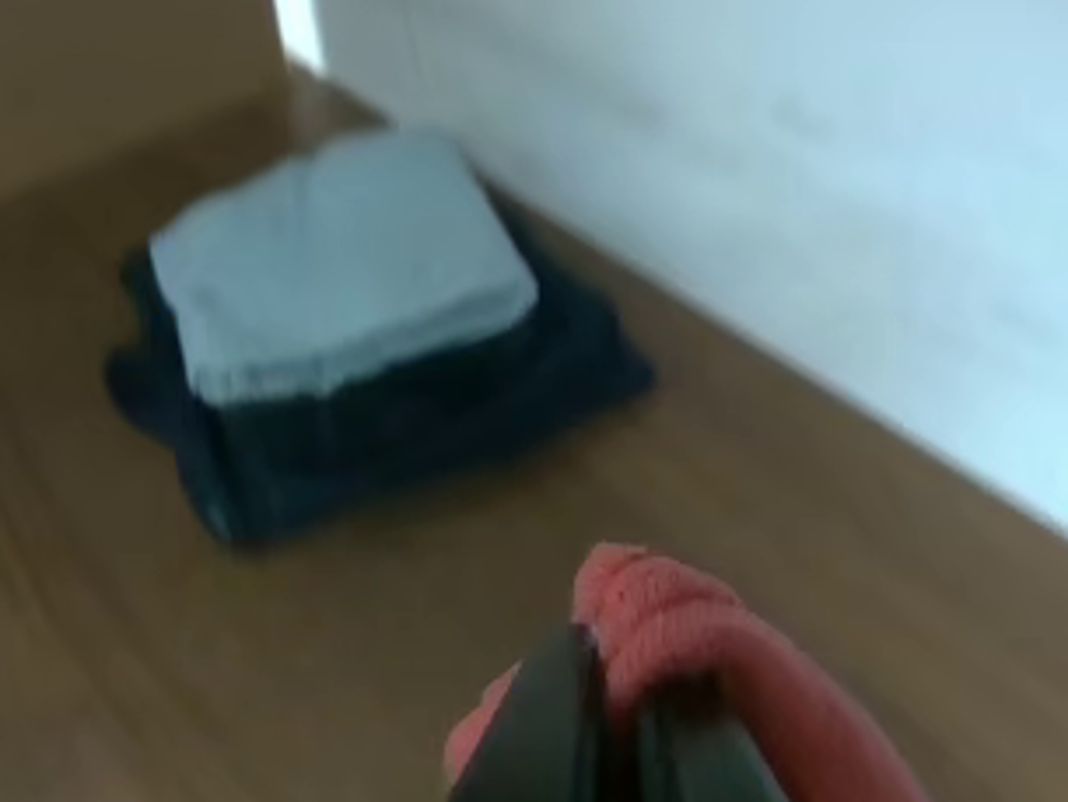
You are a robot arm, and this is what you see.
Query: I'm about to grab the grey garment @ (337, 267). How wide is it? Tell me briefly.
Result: 19.5 centimetres
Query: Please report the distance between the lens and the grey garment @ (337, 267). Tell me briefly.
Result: 67.7 centimetres, roughly.
